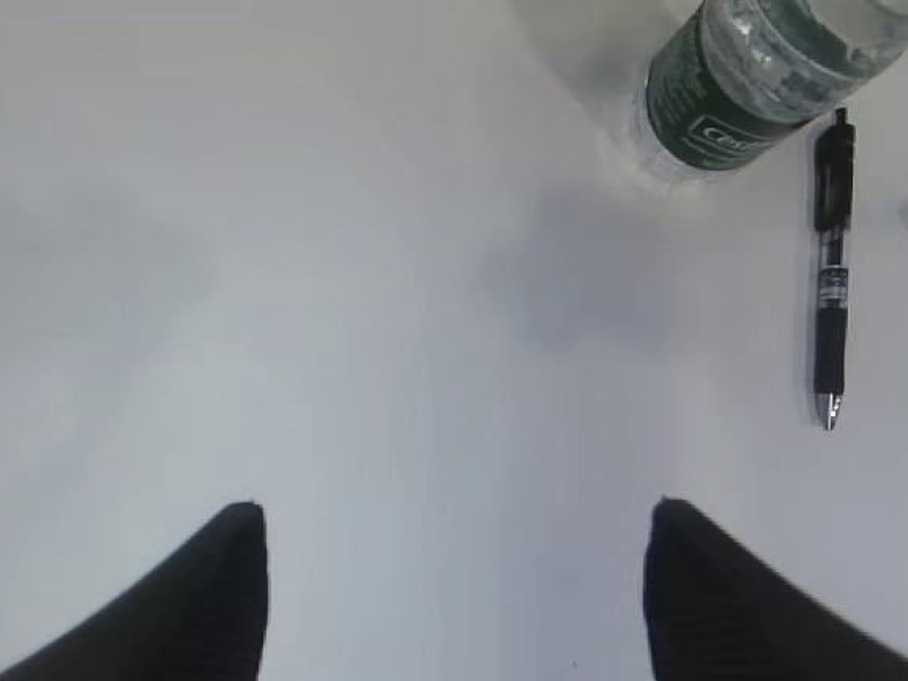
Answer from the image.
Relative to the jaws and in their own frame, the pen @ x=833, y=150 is 17.3 centimetres to the right, 3.1 centimetres up and 26.5 centimetres forward.
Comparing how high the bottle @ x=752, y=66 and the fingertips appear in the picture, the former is higher.
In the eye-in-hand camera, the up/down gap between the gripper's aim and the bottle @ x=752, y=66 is 6.8 centimetres up.
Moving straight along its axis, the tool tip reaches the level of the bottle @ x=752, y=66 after 17.3 centimetres.
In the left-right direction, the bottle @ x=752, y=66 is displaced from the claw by 9.8 centimetres to the right.
